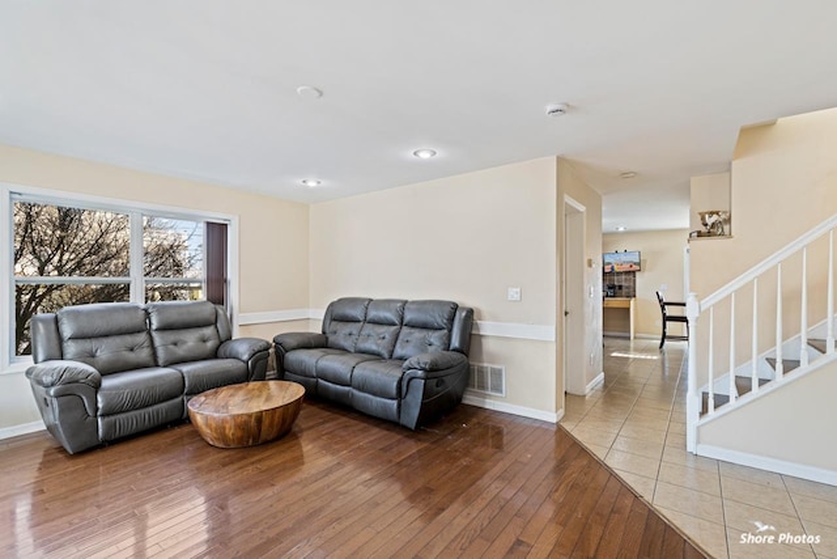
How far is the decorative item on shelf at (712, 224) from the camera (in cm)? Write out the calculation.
Edge pixels: (700, 223), (730, 223)
True size ≈ 31.5 cm
Size in the image = 730 − 700 = 30 px
Focal length ≈ 380 px
Depth = focal length × true size ÷ size in the image = 380 × 31.5 ÷ 30 = 399.0 cm
